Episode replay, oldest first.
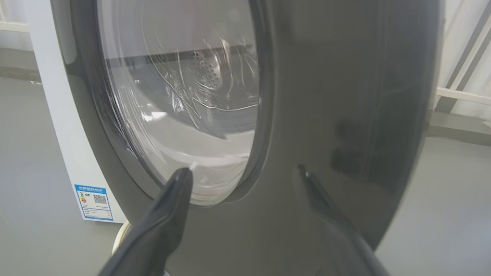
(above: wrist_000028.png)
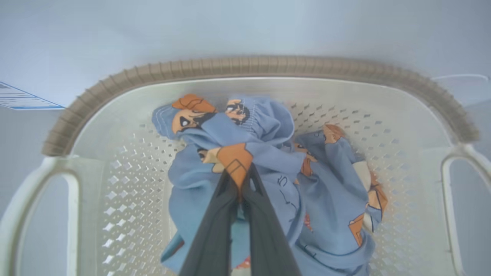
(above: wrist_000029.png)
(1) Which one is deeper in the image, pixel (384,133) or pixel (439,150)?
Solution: pixel (384,133)
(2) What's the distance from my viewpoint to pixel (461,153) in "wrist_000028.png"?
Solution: 45.0 inches
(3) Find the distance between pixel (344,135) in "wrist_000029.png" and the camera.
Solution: 7.7 inches
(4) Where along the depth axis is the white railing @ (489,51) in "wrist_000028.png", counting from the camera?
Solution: 43.6 inches
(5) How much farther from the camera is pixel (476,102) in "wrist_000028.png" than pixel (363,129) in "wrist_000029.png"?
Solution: 43.4 inches
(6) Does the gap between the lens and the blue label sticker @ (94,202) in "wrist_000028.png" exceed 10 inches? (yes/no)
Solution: yes
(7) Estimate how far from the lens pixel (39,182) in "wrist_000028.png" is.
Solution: 27.2 inches
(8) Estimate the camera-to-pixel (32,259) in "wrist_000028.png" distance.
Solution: 20.4 inches
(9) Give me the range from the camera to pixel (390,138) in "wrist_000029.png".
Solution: 6.7 inches
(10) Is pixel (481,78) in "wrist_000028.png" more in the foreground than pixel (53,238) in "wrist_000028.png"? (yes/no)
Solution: no
